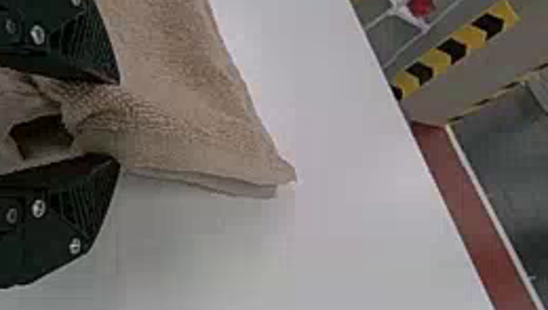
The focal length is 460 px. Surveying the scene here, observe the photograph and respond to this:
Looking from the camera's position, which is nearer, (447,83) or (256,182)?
(256,182)

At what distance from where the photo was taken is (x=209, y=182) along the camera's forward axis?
0.894 feet

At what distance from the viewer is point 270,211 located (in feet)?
1.007

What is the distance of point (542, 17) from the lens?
6.622 ft

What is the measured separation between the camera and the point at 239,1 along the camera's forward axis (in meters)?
0.414

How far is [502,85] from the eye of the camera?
257.5cm

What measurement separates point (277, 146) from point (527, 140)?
4.804 meters

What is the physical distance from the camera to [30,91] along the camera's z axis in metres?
0.212

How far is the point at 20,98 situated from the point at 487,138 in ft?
12.570

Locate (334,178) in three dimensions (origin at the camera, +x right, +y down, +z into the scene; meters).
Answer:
(0.049, 0.018, 0.373)

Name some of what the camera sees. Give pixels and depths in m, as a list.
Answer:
- towel (171,66): 0.276 m

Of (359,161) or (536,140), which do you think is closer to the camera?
(359,161)

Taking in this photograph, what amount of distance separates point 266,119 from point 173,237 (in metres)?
0.136

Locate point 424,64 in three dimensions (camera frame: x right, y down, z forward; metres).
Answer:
(0.738, -0.445, 2.205)

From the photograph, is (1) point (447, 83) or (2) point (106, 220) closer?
(2) point (106, 220)

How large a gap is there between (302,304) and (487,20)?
207.0cm

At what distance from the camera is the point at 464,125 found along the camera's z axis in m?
3.346

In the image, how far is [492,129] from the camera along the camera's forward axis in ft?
12.352
